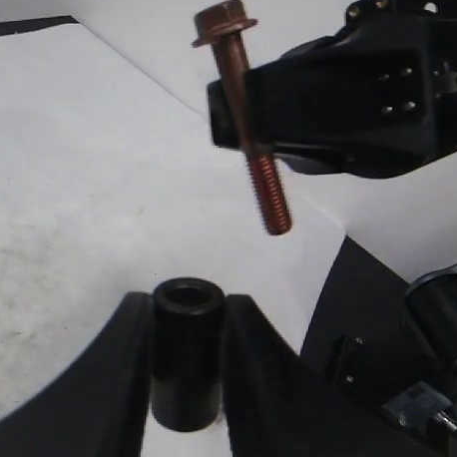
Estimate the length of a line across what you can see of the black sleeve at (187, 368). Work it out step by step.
Real span ≈ 3.5 cm
Opposite edges: (187, 431), (188, 278)
Apparent span = sqrt((188 - 187)^2 + (431 - 278)^2) = 153 px
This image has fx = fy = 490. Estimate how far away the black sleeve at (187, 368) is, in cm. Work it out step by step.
Distance = focal length * real span / apparent span = 490 * 3.5 / 153 = 11.2 cm
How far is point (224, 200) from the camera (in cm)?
70.0
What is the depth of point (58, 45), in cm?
78.9
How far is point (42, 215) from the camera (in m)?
0.515
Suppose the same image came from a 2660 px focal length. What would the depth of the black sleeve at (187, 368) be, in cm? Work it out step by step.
Distance = focal length * real span / apparent span = 2660 * 3.5 / 153 = 60.8 cm
